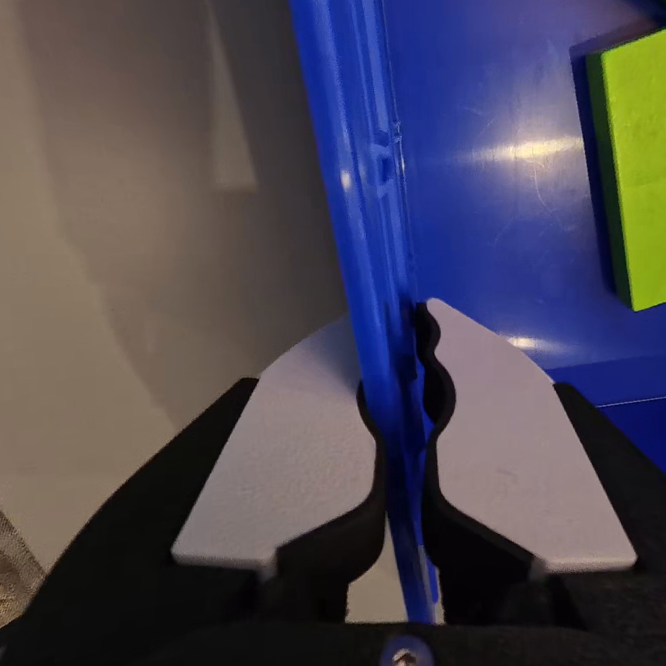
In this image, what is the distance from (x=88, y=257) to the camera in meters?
0.191

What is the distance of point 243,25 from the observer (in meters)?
0.151

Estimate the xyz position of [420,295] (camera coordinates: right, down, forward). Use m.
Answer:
(0.036, -0.015, 0.183)

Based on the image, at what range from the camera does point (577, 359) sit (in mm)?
191

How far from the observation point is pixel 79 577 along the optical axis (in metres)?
0.067

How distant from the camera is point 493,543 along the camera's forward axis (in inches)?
2.48

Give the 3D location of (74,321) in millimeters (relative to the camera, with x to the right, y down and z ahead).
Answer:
(-97, -4, 205)

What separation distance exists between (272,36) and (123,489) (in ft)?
0.448

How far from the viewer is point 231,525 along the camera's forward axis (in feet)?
0.232

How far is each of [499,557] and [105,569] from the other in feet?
0.172

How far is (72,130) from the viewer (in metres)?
0.171

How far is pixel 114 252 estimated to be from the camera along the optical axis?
190mm

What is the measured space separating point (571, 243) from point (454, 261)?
0.150ft

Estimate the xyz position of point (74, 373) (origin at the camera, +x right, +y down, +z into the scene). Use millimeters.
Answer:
(-103, 17, 216)

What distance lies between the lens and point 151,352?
209 millimetres

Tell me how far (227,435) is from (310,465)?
17mm
